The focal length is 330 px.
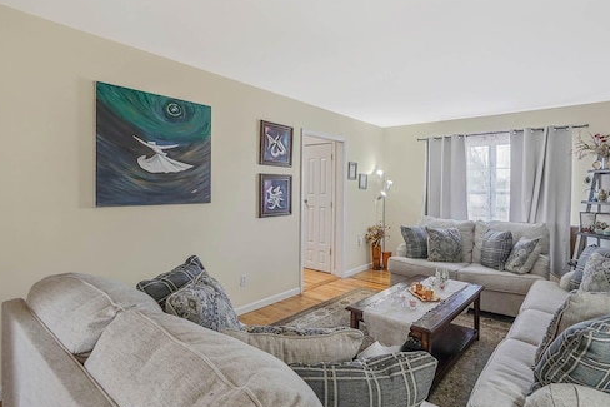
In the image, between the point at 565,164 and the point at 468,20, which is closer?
the point at 468,20

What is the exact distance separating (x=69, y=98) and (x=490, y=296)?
390 cm

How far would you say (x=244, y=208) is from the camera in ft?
11.5

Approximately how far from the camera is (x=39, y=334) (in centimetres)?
117

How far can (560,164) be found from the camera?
12.5ft

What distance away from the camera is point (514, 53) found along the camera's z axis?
2.31 meters

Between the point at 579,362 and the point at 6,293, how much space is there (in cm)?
292

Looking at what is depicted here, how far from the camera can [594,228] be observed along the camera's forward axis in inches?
123

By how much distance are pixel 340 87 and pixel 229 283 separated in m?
2.25

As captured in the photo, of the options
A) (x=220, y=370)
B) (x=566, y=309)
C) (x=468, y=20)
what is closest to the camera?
(x=220, y=370)

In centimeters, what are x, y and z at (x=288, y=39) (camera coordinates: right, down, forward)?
(-10, -116, 232)

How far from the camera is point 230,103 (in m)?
3.29

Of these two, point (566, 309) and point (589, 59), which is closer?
point (566, 309)

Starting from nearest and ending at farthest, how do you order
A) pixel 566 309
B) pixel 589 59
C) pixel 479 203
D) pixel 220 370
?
pixel 220 370 < pixel 566 309 < pixel 589 59 < pixel 479 203

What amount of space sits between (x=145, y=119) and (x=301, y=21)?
56.4 inches

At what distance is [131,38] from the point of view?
8.12ft

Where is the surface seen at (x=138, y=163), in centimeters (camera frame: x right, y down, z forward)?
(-123, -31, 266)

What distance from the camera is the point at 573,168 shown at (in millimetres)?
3795

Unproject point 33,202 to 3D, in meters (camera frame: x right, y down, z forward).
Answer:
(-1.67, -0.02, 2.29)

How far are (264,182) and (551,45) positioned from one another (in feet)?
9.10

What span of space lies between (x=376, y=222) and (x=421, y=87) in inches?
106

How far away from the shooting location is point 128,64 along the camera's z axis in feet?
8.59

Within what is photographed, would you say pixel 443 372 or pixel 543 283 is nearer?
pixel 443 372
